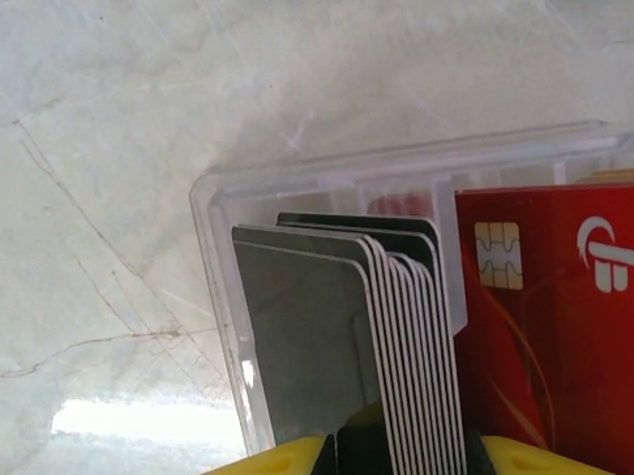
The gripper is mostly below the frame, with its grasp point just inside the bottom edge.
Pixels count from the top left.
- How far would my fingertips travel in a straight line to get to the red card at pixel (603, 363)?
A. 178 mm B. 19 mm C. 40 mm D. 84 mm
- C.
